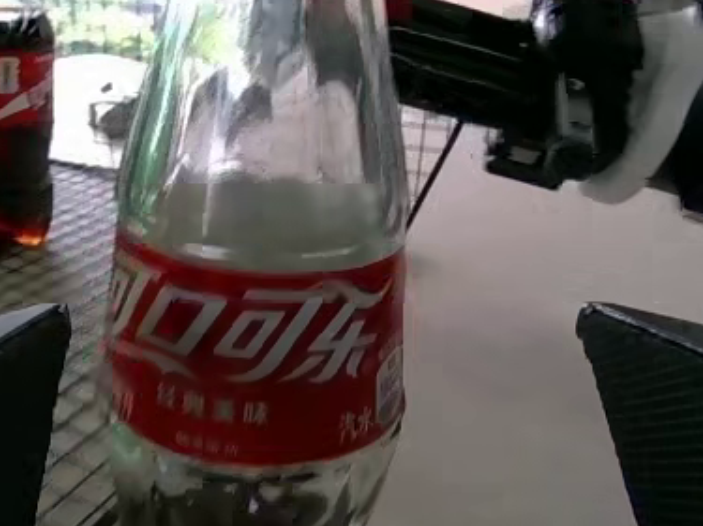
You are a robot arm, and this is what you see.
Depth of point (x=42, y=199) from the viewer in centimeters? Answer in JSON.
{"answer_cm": 36.0}
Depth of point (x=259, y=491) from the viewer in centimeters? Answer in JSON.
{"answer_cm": 11.9}
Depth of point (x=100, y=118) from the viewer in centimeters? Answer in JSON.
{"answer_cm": 57.3}
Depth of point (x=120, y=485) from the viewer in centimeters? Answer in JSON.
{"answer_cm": 13.0}
